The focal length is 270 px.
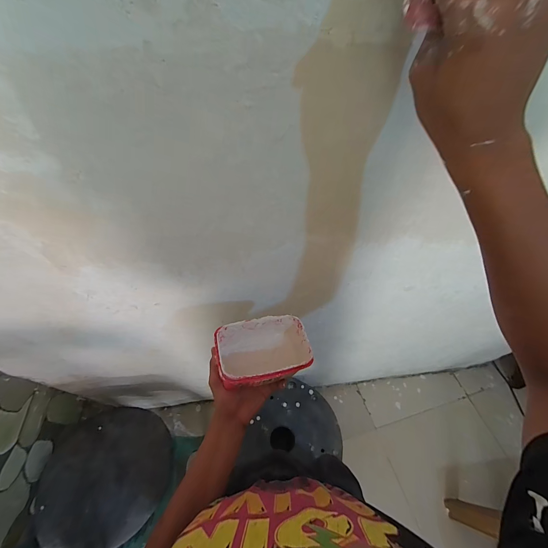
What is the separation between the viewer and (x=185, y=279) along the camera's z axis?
1.726 feet

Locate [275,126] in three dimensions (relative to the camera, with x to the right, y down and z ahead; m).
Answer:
(0.001, -0.170, 0.307)

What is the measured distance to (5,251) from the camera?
15.89 inches

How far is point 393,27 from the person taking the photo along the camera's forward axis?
241mm

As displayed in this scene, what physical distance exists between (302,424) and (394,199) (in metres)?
1.04

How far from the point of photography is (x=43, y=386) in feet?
2.90

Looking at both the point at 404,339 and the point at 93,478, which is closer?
the point at 93,478

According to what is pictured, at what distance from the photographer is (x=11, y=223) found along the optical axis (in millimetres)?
364

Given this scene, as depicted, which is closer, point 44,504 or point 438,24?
point 438,24

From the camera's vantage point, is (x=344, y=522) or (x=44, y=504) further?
(x=44, y=504)

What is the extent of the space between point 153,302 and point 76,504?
27.31 inches

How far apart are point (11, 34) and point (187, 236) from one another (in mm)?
267

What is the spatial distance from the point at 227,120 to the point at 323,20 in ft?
0.41

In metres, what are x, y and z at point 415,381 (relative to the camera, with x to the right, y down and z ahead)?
(0.836, 0.635, 1.575)

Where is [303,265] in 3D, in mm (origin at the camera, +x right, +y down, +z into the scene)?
(60, -18, 548)

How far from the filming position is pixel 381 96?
0.29m

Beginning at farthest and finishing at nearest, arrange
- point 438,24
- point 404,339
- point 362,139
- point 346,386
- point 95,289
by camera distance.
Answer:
point 346,386
point 404,339
point 95,289
point 362,139
point 438,24

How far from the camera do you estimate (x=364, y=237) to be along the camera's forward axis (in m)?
0.49

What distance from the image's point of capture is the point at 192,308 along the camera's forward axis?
0.59 meters

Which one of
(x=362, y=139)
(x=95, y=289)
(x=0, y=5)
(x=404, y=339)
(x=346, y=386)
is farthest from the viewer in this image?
(x=346, y=386)

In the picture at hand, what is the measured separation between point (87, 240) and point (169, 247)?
114 millimetres

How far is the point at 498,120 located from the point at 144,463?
1132 mm

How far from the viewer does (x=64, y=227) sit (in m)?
0.38
